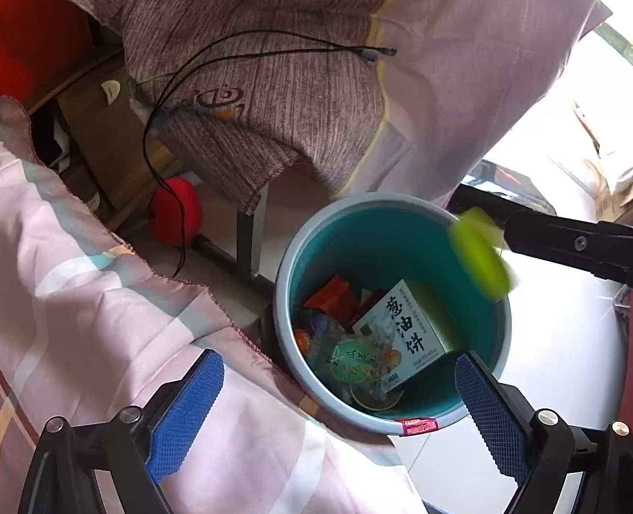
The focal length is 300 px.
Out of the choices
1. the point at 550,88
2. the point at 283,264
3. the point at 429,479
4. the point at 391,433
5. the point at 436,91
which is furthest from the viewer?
the point at 429,479

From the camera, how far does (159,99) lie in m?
0.322

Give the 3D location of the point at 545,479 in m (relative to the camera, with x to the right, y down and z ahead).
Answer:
(0.049, 0.047, 0.036)

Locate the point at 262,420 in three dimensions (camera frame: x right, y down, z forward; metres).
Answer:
(-0.031, 0.088, 0.144)

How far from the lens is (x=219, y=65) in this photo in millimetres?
303

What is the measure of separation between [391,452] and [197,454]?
146 mm

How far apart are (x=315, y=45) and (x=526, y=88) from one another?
31.6cm

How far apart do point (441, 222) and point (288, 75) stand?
24.3 cm

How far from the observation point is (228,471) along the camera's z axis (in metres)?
0.118

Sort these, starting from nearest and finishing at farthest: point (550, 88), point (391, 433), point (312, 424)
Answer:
point (312, 424)
point (391, 433)
point (550, 88)

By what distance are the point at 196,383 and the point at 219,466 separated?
0.069 meters

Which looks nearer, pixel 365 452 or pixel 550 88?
pixel 365 452

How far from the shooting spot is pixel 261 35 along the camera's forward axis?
321 millimetres

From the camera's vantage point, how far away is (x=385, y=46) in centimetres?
37.8

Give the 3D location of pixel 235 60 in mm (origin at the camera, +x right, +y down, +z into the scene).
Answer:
(-104, -244, 305)

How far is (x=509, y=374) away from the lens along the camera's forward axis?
0.648 m

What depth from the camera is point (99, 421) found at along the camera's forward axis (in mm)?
113

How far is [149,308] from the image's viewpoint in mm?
153

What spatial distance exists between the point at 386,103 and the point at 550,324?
0.874 metres

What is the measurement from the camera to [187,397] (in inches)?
3.24

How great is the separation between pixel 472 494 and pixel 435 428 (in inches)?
23.27

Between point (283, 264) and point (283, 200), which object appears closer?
point (283, 264)
